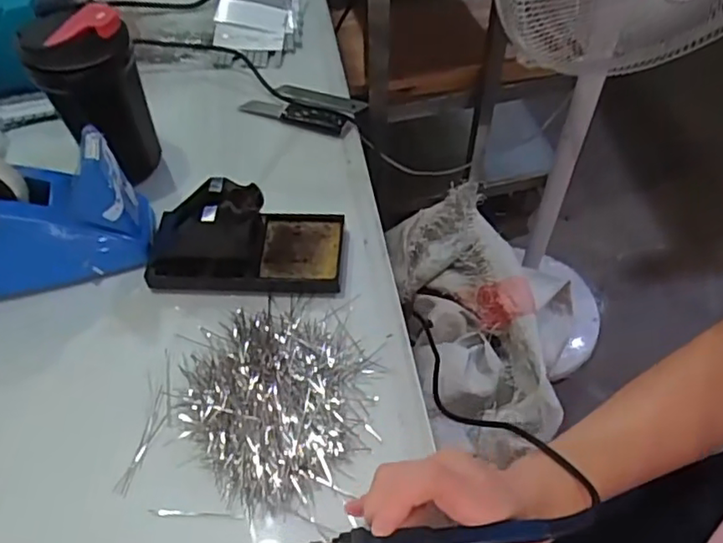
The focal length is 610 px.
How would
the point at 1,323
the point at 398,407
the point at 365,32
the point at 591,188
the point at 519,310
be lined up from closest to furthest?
the point at 398,407, the point at 1,323, the point at 519,310, the point at 365,32, the point at 591,188

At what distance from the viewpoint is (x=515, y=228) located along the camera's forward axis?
162.1 cm

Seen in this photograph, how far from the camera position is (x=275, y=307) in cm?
50.0

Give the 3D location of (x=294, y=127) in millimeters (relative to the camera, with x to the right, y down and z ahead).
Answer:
(-68, -143, 639)

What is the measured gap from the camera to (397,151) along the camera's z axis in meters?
1.417

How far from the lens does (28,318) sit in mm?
501

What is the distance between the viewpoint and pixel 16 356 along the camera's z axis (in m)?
0.488

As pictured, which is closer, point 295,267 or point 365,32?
point 295,267

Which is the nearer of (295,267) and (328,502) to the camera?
(328,502)

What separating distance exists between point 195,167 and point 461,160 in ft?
3.238

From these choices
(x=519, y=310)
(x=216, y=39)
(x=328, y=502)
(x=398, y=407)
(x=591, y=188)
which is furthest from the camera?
(x=591, y=188)

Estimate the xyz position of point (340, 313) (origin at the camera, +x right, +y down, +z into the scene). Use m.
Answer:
(-0.017, 0.035, 0.492)

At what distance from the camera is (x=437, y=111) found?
1.349 meters

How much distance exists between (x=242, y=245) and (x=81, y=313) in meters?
0.144

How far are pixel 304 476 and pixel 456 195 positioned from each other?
708 mm

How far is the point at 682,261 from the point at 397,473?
5.111 ft

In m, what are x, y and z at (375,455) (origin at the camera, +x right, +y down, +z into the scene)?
(0.010, 0.129, 0.418)

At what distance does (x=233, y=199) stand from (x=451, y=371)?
1.548 feet

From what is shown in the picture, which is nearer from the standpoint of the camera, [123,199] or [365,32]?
[123,199]

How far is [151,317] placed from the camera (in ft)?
1.627

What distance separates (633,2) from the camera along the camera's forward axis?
0.763 metres

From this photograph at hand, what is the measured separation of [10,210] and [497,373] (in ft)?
2.133

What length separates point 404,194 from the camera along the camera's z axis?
1386mm
